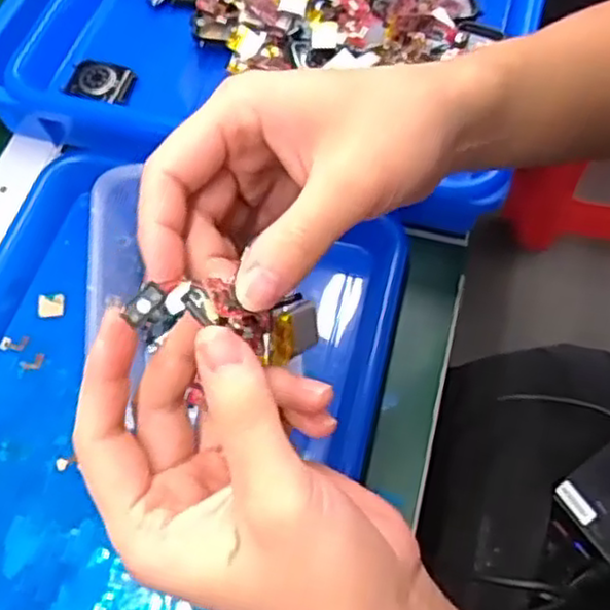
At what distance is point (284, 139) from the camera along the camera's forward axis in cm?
25.3

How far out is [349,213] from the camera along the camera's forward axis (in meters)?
0.248

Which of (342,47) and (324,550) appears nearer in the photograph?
(324,550)

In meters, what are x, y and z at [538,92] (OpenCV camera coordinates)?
(0.104, -0.095, 0.313)

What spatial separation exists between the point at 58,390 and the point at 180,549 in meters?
0.226

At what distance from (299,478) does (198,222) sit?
0.327 ft

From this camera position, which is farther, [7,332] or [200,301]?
[7,332]

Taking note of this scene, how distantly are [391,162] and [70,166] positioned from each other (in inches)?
11.84

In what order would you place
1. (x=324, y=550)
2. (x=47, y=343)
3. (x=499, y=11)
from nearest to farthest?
(x=324, y=550) → (x=47, y=343) → (x=499, y=11)

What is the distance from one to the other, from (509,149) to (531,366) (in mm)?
295

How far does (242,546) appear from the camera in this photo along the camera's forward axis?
0.754ft

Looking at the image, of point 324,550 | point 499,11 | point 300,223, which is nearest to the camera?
point 324,550

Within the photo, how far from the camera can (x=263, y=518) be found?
221 mm

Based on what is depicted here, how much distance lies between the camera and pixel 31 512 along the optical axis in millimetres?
401

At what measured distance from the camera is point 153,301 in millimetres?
232

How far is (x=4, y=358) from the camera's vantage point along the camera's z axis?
44.0cm

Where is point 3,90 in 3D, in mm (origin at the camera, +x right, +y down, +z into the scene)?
(-198, -141, 463)

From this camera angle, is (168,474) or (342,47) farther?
(342,47)

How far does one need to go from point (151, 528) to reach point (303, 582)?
0.168 feet

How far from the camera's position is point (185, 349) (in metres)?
0.245

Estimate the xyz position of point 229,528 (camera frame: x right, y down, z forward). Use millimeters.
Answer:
(-24, 69, 233)

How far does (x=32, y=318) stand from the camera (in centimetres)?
45.5
